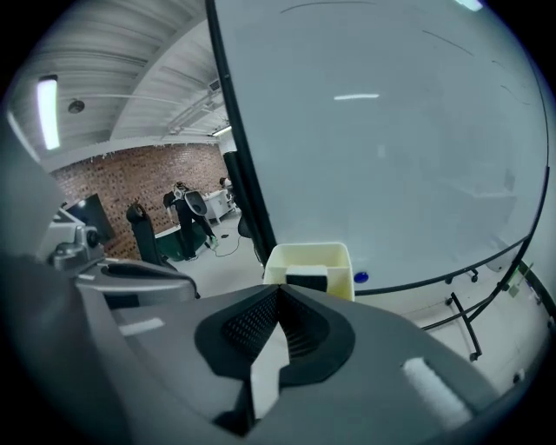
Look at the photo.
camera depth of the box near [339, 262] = 0.2 m
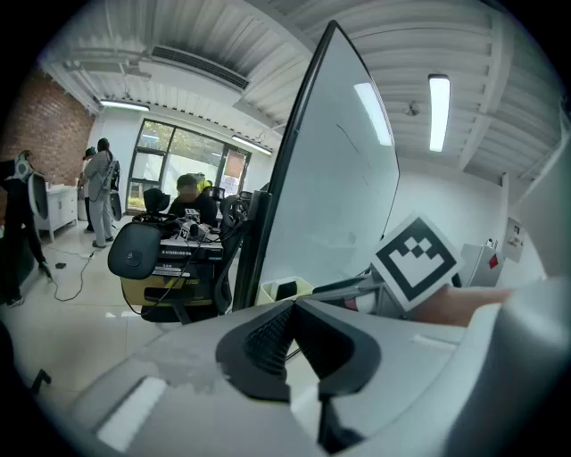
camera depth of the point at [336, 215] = 0.4 m
